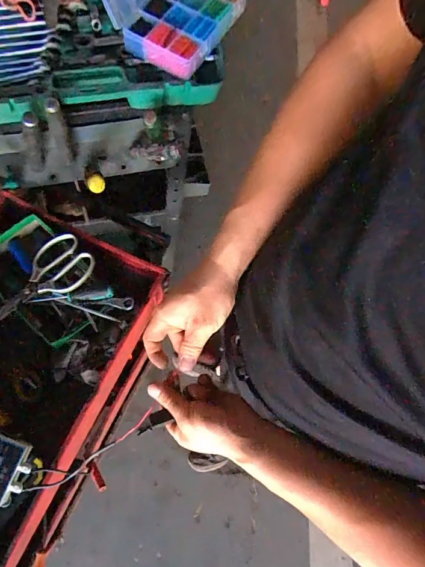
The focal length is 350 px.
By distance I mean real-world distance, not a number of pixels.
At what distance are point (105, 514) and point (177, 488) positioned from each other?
0.266 m

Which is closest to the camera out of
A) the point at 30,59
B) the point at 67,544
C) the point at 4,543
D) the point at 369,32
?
the point at 369,32

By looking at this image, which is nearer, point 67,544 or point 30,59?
point 30,59

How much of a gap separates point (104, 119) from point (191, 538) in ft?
4.068

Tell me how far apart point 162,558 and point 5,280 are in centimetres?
105.3

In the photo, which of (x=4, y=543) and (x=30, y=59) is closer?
(x=4, y=543)

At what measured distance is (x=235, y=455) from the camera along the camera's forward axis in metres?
0.355

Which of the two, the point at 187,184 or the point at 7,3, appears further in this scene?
the point at 187,184

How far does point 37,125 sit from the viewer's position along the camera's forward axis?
0.590 meters

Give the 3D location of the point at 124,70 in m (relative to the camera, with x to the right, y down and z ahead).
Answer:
(-0.155, -0.344, 0.660)

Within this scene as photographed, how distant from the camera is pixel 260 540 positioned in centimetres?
110.2

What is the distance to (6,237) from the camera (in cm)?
61.1

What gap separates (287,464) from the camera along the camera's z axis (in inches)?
13.25

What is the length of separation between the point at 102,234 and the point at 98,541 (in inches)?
38.92

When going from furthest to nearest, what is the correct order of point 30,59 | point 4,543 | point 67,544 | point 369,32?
point 67,544 > point 30,59 > point 4,543 > point 369,32

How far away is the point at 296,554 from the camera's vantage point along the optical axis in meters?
1.095

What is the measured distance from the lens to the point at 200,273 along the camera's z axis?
0.391 meters

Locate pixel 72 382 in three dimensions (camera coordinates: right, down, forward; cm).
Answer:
(-25.0, 17.8, 57.2)

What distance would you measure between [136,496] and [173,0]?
1.270m

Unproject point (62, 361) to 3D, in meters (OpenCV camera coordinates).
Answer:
(-0.267, 0.141, 0.574)

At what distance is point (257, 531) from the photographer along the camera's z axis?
1.111 meters

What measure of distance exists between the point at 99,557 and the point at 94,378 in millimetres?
863

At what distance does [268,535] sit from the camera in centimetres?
110.8
